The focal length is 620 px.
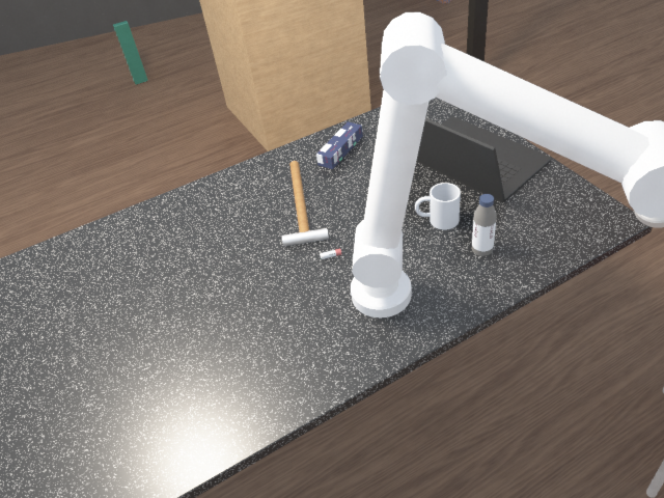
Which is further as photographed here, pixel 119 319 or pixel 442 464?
pixel 442 464

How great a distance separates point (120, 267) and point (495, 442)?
127.0 cm

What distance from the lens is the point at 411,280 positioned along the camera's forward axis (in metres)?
1.392

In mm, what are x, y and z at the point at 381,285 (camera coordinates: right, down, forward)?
(101, 75, 1266)

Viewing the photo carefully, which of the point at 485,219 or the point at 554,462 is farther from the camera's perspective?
the point at 554,462

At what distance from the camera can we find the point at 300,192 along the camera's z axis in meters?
1.621

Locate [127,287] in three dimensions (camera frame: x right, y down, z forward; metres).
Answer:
(-0.475, 0.090, 1.474)

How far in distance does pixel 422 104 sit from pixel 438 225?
1.793ft

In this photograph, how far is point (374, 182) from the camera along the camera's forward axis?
3.675ft

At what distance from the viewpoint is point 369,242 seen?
121.4 centimetres

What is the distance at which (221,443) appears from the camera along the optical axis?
115.7 cm

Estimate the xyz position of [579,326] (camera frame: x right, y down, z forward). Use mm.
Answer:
(920, 287, 2263)

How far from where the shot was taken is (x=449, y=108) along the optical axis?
1876 mm

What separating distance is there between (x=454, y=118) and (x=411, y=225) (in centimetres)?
46.8

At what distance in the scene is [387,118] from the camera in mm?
1018

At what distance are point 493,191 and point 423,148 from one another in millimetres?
216

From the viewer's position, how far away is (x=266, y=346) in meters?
1.307

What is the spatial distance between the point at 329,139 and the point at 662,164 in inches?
43.47

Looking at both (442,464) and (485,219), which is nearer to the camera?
(485,219)

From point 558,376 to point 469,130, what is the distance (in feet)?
3.113

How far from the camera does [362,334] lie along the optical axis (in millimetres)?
1299
